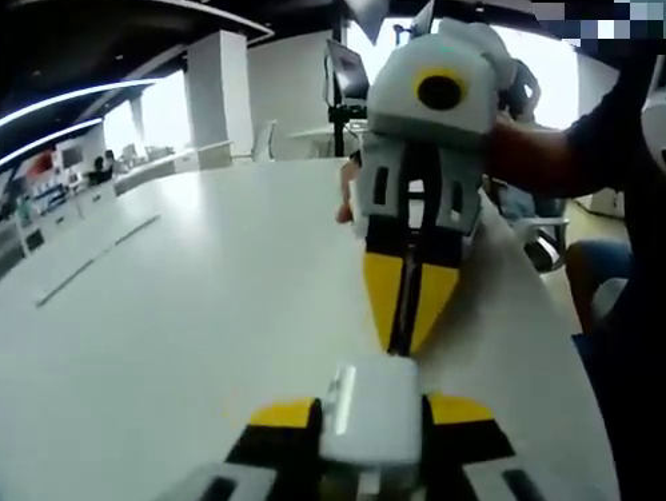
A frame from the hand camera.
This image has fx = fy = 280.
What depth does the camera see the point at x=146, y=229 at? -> Roughly 42.7 cm
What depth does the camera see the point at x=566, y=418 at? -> Roughly 8.8 cm
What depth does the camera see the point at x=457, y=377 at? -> Roughly 13.1 cm
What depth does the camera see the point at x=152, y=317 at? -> Roughly 20.7 cm
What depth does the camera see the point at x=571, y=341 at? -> Roughly 13.1 cm
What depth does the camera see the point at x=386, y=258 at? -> Roughly 15.7 cm
